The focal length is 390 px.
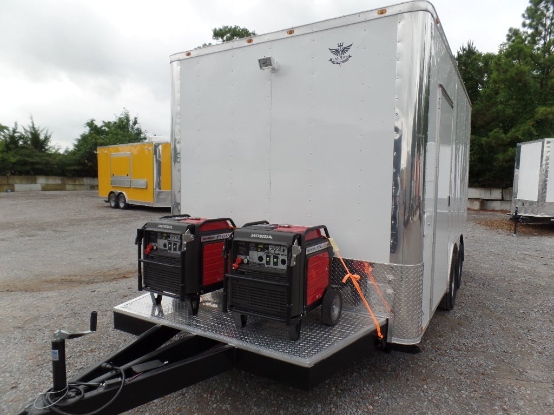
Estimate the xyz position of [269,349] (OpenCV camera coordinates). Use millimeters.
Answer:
(-48, 862, 2371)

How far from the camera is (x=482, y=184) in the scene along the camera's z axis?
1936cm

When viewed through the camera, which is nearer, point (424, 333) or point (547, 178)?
point (424, 333)

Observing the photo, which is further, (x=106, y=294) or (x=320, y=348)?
(x=106, y=294)

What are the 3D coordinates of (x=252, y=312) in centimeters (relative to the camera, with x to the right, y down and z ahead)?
(-16, 68, 255)

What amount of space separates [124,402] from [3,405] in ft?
4.91

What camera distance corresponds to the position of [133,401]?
2.02m

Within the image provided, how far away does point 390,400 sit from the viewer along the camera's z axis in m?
2.84

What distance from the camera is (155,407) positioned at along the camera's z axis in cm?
278

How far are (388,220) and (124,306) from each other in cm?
220

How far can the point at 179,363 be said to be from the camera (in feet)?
7.40

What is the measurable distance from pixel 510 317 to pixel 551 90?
15.4 meters

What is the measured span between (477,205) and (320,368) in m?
18.8

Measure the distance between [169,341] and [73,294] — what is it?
2.42m

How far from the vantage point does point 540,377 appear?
10.6 ft

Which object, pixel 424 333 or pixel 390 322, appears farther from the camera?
pixel 424 333

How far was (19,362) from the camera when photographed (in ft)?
11.2

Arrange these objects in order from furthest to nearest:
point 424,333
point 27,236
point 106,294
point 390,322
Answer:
point 27,236
point 106,294
point 424,333
point 390,322

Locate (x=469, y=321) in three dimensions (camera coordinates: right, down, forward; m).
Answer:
(2.19, 1.30, 4.45)

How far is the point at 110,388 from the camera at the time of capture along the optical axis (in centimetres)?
194

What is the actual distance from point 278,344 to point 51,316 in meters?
3.33

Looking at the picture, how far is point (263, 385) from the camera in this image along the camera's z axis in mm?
3018

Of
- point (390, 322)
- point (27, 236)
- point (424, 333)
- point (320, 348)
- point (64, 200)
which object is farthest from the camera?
point (64, 200)
